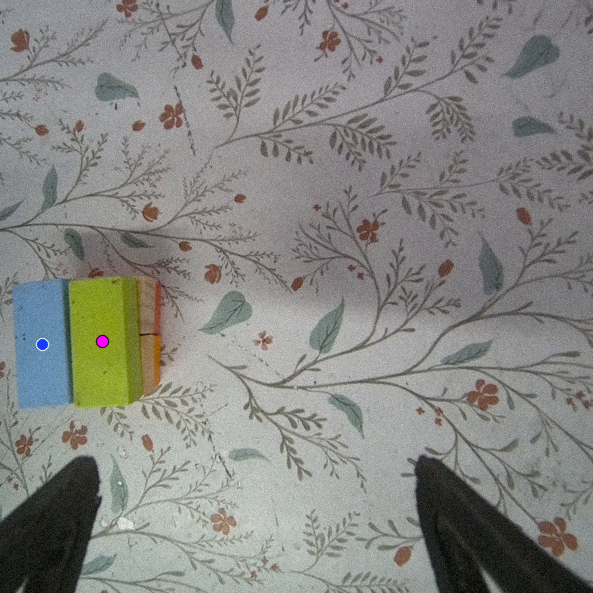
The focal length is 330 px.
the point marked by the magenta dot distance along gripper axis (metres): 0.076
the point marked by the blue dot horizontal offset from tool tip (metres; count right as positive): -0.108
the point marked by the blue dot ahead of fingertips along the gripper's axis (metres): 0.079
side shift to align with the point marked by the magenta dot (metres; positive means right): -0.076
